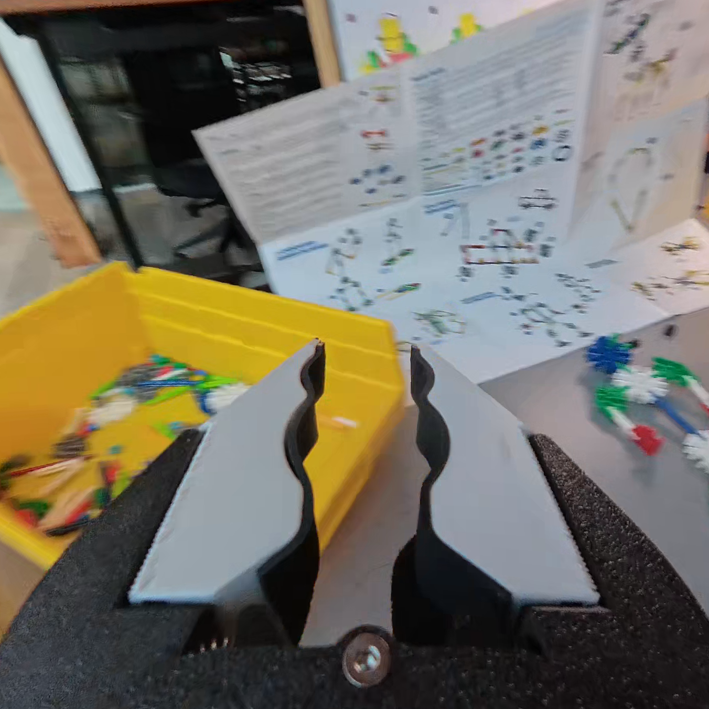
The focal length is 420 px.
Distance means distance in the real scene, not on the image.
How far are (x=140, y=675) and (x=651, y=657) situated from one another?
67 millimetres

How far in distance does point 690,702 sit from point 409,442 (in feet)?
0.962

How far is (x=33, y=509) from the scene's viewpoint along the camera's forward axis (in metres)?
0.309

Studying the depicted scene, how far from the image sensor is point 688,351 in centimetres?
39.6

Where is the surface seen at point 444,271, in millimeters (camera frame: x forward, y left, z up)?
(544, -116, 102)

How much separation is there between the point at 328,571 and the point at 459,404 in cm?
20.5

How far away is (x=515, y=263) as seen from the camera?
556 mm

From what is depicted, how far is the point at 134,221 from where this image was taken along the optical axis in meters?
2.857

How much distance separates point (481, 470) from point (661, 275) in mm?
566

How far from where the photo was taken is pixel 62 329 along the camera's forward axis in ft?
1.229

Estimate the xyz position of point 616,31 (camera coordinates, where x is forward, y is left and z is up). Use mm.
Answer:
(418, -250, 302)

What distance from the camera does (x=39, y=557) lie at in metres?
0.176

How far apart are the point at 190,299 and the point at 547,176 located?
16.36 inches

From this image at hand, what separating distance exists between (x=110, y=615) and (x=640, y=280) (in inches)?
23.63

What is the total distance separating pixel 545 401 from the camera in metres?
0.361

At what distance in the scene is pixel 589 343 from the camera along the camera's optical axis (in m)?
0.419

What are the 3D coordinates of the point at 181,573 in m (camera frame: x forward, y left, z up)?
(0.064, 0.027, -0.034)

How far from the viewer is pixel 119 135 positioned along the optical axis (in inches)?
148.27
